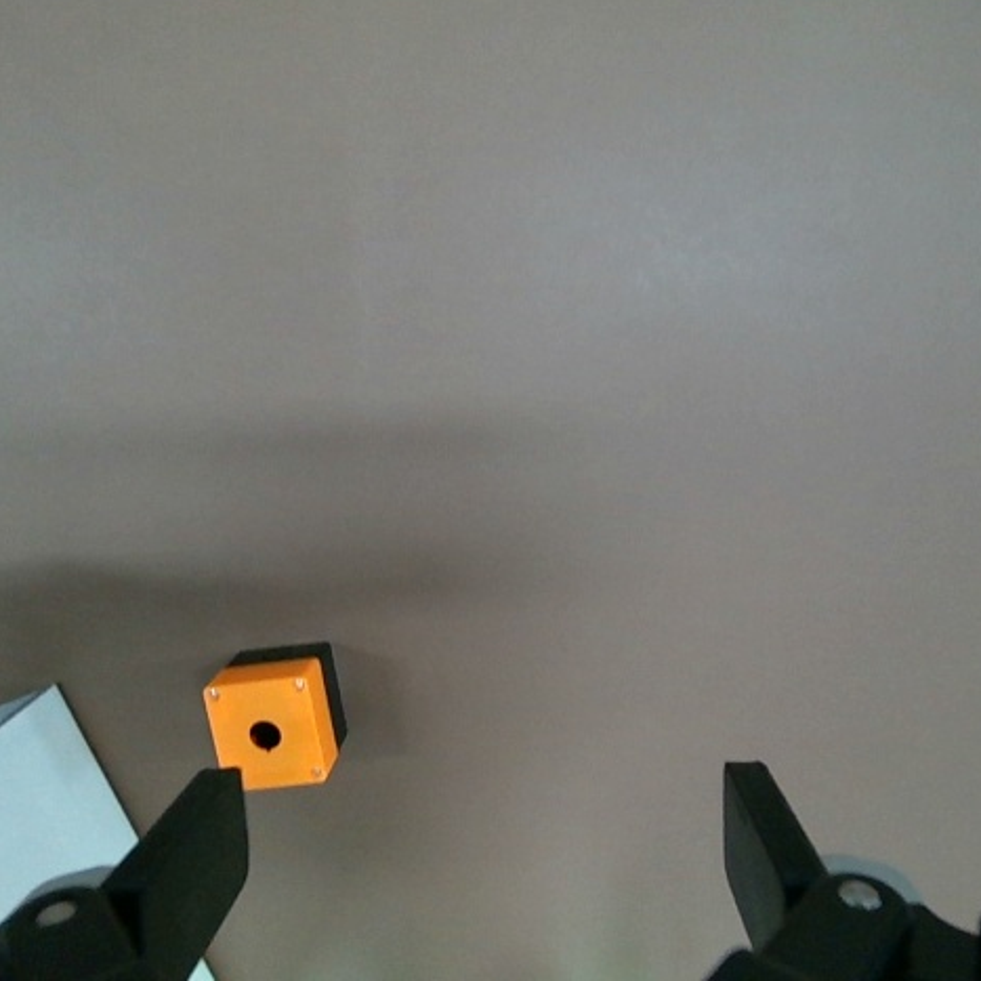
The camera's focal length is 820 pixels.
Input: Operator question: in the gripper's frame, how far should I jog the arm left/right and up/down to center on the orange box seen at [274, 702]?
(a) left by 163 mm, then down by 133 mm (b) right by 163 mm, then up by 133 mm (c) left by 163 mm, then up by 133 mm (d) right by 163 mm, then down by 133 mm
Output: (a) left by 163 mm, then down by 133 mm
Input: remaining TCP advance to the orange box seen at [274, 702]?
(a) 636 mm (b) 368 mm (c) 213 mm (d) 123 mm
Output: (b) 368 mm
